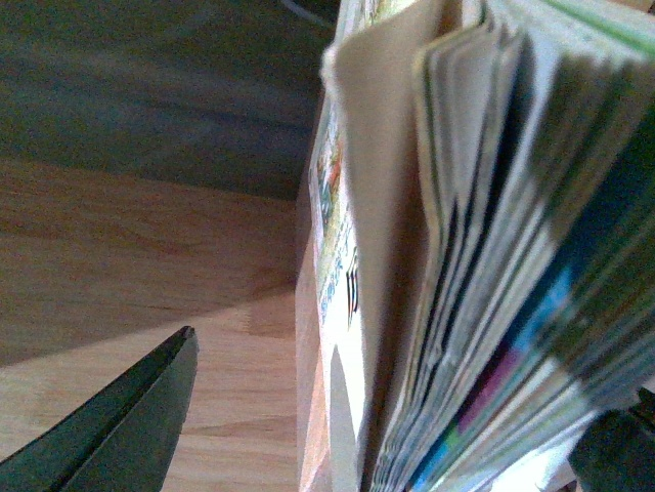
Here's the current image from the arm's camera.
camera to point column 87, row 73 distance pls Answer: The camera is 42.1 cm from point column 87, row 73.
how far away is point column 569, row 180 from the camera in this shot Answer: I'd estimate 5.9 cm.
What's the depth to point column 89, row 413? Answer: 7.0 cm.
